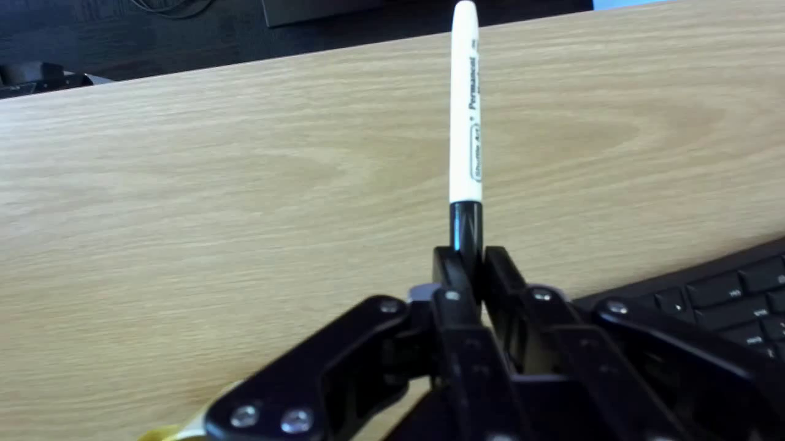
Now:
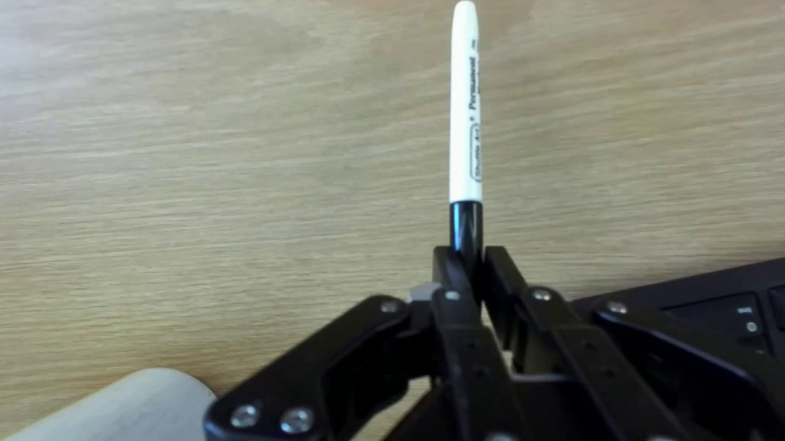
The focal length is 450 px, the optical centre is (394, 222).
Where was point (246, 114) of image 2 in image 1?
[299, 216]
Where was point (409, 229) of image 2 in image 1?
[404, 281]
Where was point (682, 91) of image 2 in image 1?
[555, 197]
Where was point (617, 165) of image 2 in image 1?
[523, 239]
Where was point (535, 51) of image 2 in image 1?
hidden
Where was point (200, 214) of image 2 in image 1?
[270, 278]
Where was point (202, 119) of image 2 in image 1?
[270, 219]
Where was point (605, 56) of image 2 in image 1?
[511, 178]
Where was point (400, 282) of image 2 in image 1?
hidden
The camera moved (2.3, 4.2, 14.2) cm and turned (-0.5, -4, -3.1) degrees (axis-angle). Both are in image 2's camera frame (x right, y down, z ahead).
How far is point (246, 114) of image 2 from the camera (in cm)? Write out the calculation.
Match in image 1: (299, 216)
Lens distortion: small
Corrected for the turn = (299, 216) rotated by (0.5, 4, 3.1) degrees = (332, 208)
Shift in y = 208 − 114 = 94 px
Pixels from centre = 208 − 222 = -14 px
Depth = (focal length × move down − pixels from centre × move ahead) ÷ shift = (450 × 4.2 − (-14) × 14.2) ÷ 94 = (1890 − (-198.8)) ÷ 94 = 2088.8 ÷ 94 = 22.2 cm
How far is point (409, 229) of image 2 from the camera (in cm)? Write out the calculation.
Match in image 1: (404, 281)
Lens distortion: small
Corrected for the turn = (404, 281) rotated by (0.5, 4, 3.1) degrees = (432, 279)
Shift in y = 279 − 229 = 50 px
Pixels from centre = 279 − 222 = 57 px
Depth = (focal length × move down − pixels from centre × move ahead) ÷ shift = (450 × 4.2 − 57 × 14.2) ÷ 50 = (1890 − 809.4) ÷ 50 = 1080.6 ÷ 50 = 21.6 cm
